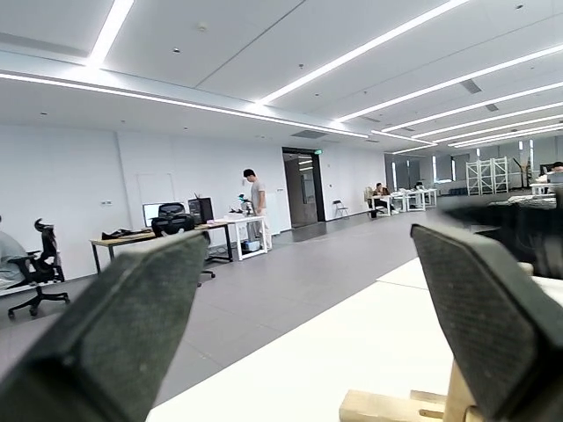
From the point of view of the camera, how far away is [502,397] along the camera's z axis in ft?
0.17

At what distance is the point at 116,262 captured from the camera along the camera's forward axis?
6.7 cm

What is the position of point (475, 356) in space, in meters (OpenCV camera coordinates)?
(0.043, 0.031, 0.062)

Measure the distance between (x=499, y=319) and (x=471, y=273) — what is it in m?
0.01

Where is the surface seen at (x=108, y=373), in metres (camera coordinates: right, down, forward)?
(-0.038, 0.030, 0.055)

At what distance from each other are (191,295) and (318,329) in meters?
0.51

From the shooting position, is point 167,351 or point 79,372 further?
point 167,351

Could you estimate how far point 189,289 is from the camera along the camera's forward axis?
83mm

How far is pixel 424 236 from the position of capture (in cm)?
8.6

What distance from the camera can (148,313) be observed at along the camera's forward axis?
0.07 metres

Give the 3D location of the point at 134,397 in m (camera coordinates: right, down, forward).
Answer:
(-0.037, 0.040, 0.062)

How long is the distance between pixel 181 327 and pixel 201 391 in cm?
39.4

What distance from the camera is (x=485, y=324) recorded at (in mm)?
58

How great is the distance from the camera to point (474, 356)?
0.06 metres

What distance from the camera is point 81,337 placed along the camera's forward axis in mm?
52

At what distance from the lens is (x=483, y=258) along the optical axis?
6.2 cm

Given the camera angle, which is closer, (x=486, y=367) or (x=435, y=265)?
(x=486, y=367)

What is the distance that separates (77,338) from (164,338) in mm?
22

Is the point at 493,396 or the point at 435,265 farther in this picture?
the point at 435,265

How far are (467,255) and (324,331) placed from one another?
51.5 centimetres
